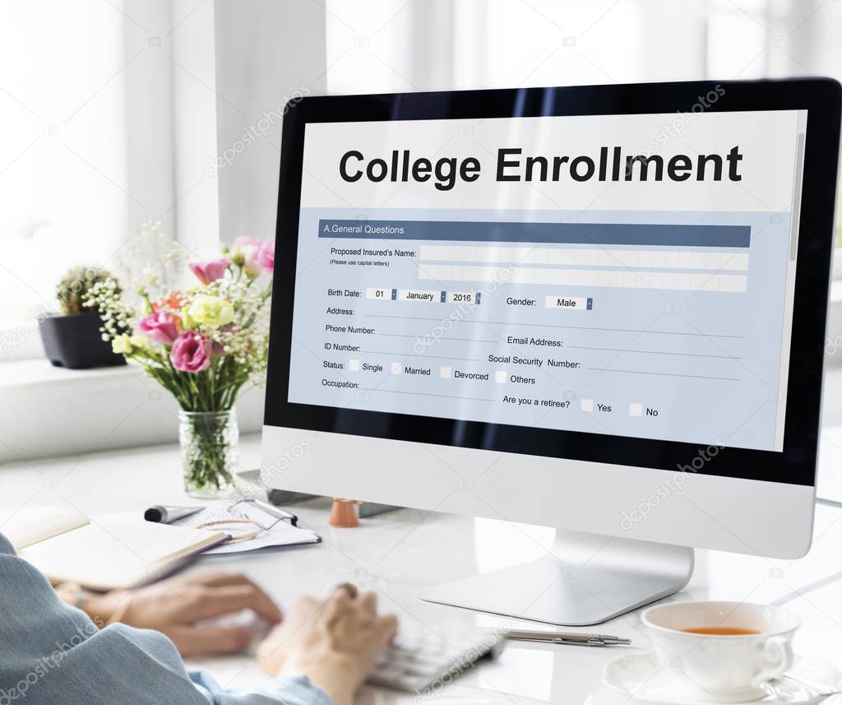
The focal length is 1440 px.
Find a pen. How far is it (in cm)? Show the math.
Location: (566, 637)
Edges: (506, 634), (630, 641)
Size in the image = sqrt((630 - 506)^2 + (641 - 634)^2) = 124 px
True size: about 9.9 cm
Depth = focal length * true size / size in the image = 1440 * 9.9 / 124 = 115.0 cm
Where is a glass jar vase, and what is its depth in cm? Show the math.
Location: (209, 452)
Edges: (208, 411), (210, 498)
Size in the image = sqrt((210 - 208)^2 + (498 - 411)^2) = 87 px
True size: about 9.7 cm
Depth = focal length * true size / size in the image = 1440 * 9.7 / 87 = 160.6 cm
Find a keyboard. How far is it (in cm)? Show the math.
Location: (433, 656)
Edges: (368, 678), (502, 637)
Size in the image = sqrt((502 - 368)^2 + (678 - 637)^2) = 140 px
True size: about 11.1 cm
Depth = focal length * true size / size in the image = 1440 * 11.1 / 140 = 114.2 cm
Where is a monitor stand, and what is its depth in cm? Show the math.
Location: (575, 579)
Edges: (424, 600), (692, 564)
Size in the image = sqrt((692 - 424)^2 + (600 - 564)^2) = 270 px
True size: about 23.8 cm
Depth = focal length * true size / size in the image = 1440 * 23.8 / 270 = 126.9 cm
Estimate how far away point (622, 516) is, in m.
1.189
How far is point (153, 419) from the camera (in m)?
1.944
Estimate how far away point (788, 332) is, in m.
1.144
